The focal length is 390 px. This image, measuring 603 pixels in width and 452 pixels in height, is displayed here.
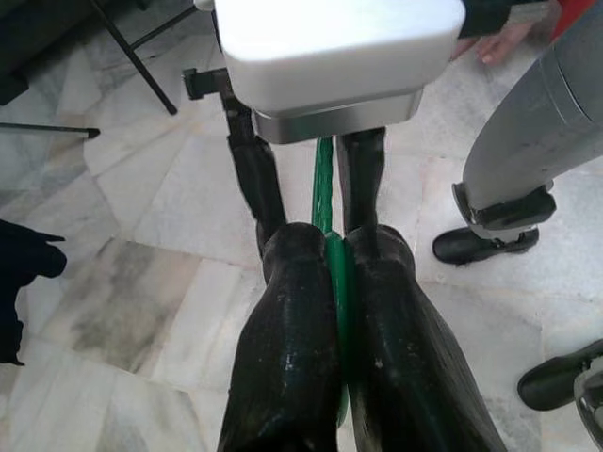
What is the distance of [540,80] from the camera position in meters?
0.286

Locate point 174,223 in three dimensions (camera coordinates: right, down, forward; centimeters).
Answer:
(-33.2, -0.4, 96.5)

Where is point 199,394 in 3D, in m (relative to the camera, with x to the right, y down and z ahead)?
(-0.237, 0.375, 0.843)

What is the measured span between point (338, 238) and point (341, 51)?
43 millimetres

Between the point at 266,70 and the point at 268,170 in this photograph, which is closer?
the point at 266,70

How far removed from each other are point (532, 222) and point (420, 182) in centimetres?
39.4

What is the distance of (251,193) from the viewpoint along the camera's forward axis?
0.155m

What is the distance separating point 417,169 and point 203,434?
2.428ft

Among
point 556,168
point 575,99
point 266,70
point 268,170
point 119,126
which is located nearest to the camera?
point 266,70

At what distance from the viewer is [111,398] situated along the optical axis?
900 mm

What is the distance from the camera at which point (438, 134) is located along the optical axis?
2.730 ft

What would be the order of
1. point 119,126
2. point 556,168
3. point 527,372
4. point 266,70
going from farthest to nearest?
1. point 119,126
2. point 527,372
3. point 556,168
4. point 266,70

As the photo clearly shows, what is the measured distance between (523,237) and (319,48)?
73.0cm

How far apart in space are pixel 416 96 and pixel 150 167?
1.048 meters

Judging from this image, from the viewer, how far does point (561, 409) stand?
25.88 inches

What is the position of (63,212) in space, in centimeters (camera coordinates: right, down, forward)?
(-68.6, -3.7, 107.1)

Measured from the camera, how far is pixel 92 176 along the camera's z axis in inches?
42.18

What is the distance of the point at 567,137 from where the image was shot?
283mm

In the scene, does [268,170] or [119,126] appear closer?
[268,170]

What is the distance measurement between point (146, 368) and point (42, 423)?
31.7cm

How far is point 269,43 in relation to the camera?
6.8 centimetres

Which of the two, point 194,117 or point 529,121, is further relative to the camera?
point 194,117

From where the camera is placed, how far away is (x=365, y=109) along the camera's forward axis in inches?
3.19
